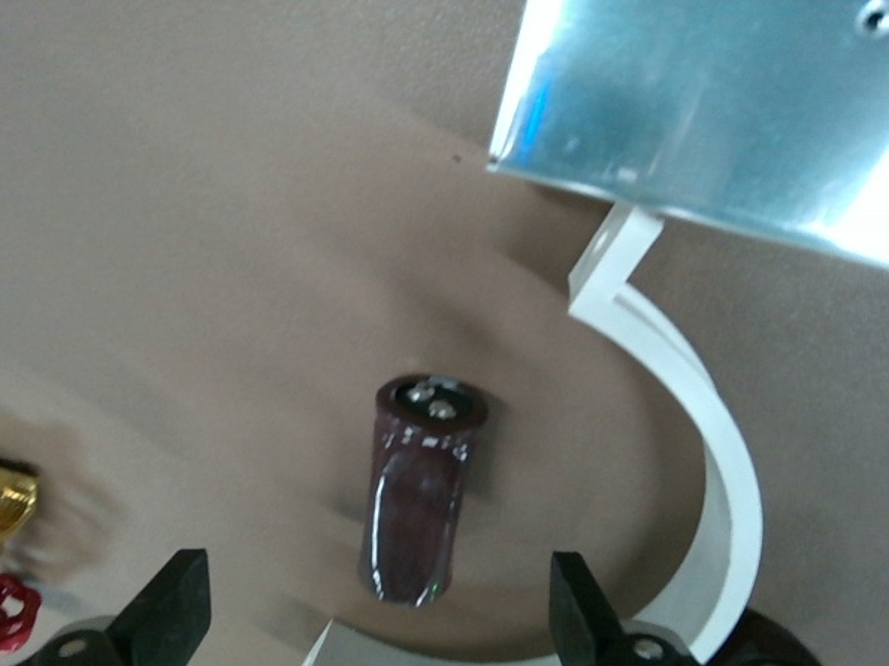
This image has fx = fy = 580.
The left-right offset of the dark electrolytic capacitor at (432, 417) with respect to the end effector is 0.6 in right.
